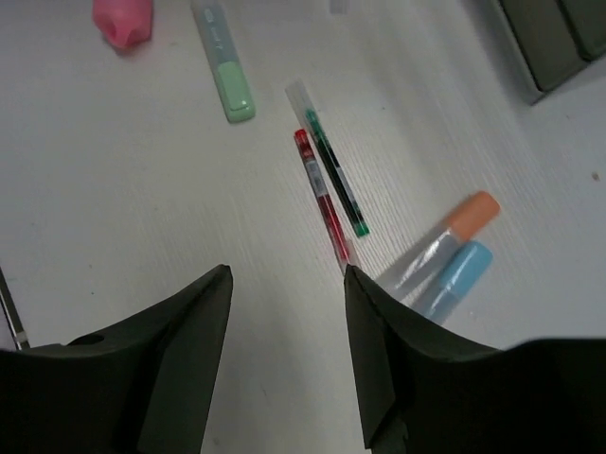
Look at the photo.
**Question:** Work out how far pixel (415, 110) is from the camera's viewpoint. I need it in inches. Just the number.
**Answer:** 12

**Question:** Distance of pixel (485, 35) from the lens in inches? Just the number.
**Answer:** 13

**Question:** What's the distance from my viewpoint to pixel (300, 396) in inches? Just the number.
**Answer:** 11

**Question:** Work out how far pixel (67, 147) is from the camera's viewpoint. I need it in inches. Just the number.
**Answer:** 12

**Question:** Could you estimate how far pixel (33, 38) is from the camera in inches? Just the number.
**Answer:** 13

